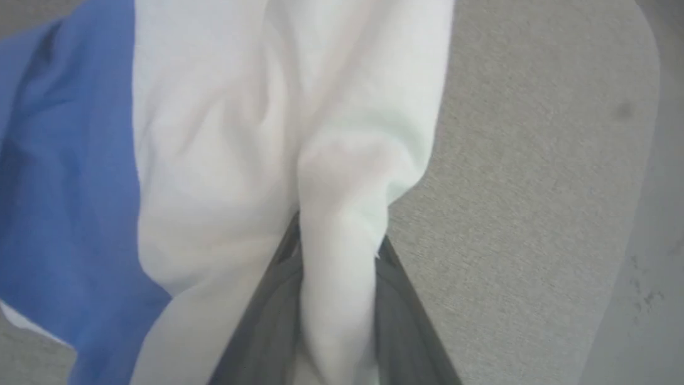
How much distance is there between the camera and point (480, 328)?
0.592ft

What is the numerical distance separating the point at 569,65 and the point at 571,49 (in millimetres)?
12

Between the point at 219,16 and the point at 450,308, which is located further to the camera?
the point at 450,308

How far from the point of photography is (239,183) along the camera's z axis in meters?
0.100

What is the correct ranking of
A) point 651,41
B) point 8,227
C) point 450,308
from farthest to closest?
point 651,41 → point 450,308 → point 8,227

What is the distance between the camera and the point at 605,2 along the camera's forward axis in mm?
237

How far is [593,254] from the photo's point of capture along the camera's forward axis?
212 millimetres

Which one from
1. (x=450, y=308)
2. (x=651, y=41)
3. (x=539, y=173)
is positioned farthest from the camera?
(x=651, y=41)

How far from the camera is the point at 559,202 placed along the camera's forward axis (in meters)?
0.203

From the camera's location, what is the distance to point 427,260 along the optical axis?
168mm

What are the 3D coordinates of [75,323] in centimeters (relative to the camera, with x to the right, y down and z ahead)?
(-9.0, 4.5, 9.7)

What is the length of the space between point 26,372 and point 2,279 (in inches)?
2.32

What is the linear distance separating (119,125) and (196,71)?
0.105ft

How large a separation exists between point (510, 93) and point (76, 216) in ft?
0.740

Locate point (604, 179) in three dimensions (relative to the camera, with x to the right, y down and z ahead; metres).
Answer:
(0.182, -0.009, 0.220)

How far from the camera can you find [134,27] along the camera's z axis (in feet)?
0.325

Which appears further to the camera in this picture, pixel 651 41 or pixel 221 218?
pixel 651 41

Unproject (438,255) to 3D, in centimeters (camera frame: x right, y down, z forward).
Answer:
(5.2, 3.4, 17.0)

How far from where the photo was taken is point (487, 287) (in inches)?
7.15

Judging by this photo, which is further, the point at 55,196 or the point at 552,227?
the point at 552,227

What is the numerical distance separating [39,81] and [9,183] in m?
0.035

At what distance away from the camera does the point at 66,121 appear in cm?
9.7

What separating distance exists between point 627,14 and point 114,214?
373 mm
